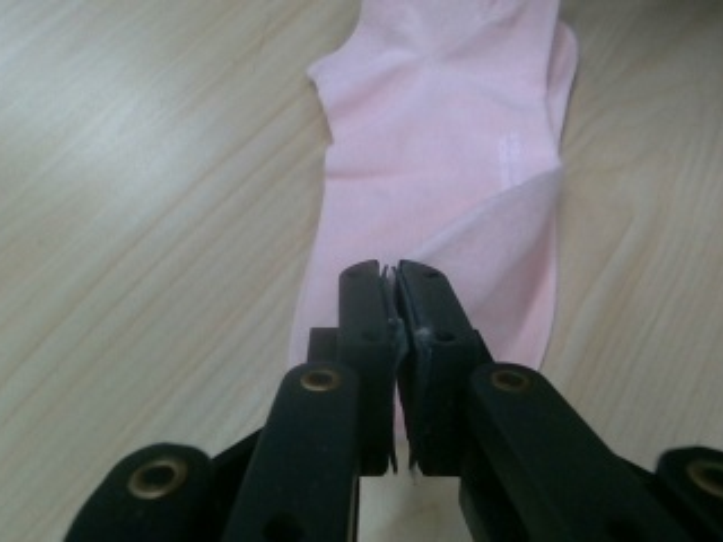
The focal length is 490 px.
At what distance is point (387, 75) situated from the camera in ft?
0.671

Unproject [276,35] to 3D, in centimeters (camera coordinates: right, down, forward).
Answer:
(-4.0, -11.2, 23.1)

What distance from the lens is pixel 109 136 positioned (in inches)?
8.14

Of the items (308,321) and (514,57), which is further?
(514,57)

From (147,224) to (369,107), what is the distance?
9.9 centimetres

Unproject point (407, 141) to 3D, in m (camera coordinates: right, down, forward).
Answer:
(0.017, -0.050, 0.189)

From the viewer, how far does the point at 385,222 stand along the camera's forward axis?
6.85 inches

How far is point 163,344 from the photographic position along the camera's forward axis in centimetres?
16.0

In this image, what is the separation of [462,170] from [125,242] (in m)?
0.128

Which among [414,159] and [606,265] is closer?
[606,265]

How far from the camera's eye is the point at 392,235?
0.171 meters

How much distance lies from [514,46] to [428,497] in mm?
177

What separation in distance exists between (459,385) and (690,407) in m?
0.100

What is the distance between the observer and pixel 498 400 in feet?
0.226

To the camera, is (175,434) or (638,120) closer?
(175,434)

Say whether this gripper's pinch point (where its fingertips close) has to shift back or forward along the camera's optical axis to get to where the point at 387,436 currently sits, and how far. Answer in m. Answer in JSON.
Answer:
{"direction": "back", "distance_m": 0.034}

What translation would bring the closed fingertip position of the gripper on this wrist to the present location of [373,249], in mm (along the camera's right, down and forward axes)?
(-1, -15, 56)

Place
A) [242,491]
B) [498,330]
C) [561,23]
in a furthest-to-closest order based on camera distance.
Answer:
1. [561,23]
2. [498,330]
3. [242,491]

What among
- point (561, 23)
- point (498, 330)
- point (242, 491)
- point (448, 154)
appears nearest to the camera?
point (242, 491)

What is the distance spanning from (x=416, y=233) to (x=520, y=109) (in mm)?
67

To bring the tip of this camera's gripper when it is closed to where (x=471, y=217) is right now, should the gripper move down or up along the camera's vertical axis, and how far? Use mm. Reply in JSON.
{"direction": "up", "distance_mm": 25}

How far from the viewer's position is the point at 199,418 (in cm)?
14.7

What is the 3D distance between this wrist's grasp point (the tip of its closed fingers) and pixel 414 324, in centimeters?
2.9

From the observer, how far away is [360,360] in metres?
0.079

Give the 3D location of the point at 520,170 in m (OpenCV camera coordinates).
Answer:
(0.056, -0.036, 0.177)

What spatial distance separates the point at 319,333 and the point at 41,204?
0.163 meters

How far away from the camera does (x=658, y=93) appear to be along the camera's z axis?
0.642 ft
